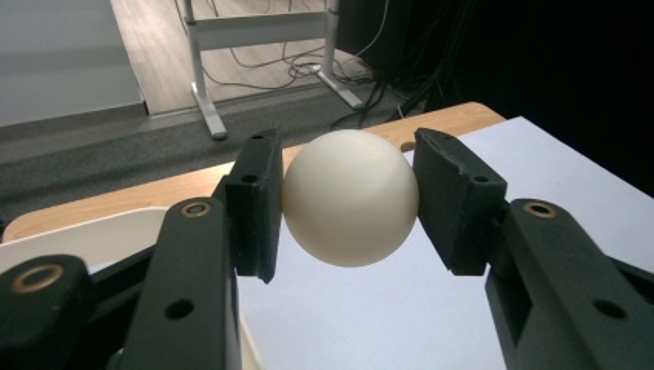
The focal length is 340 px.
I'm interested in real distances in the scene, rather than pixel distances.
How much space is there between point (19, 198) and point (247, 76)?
1.323 m

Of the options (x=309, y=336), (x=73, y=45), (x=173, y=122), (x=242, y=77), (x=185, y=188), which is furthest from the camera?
(x=242, y=77)

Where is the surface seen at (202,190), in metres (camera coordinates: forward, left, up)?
(0.450, 0.167, -0.007)

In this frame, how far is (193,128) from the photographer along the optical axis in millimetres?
1660

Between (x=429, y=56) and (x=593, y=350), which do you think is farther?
(x=429, y=56)

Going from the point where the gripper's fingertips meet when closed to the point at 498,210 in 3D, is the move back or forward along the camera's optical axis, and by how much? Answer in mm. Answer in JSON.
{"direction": "back", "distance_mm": 24}

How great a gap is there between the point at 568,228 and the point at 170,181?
0.469 meters

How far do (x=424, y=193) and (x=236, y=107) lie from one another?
1.867m

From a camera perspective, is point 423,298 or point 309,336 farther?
point 423,298

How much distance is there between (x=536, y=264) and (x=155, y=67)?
2432 millimetres

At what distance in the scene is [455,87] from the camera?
1.633 m

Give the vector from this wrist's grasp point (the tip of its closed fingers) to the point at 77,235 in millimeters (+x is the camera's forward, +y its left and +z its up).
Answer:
(85, 149, -34)

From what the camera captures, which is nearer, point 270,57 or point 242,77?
point 242,77

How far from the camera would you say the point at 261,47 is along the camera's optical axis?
8.114 feet

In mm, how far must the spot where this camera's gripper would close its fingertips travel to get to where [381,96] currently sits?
2062

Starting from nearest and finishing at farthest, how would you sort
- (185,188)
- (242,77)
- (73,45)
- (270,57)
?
1. (185,188)
2. (73,45)
3. (242,77)
4. (270,57)

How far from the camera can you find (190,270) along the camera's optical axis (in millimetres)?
60

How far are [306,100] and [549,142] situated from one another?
1536mm

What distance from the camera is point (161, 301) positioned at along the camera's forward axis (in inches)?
2.12

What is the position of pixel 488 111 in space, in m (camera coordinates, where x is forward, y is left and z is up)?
(0.689, -0.334, 0.152)

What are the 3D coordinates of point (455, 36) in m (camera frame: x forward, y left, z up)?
(1.490, -0.578, 0.667)

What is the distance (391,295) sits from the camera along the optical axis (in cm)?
33.9

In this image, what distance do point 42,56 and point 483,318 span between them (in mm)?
1772

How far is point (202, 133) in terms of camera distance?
1.641m

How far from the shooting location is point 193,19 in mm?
1527

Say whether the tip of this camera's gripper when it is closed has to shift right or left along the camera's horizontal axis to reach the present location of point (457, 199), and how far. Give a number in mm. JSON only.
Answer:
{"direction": "right", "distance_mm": 29}

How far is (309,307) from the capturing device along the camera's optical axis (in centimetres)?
32.0
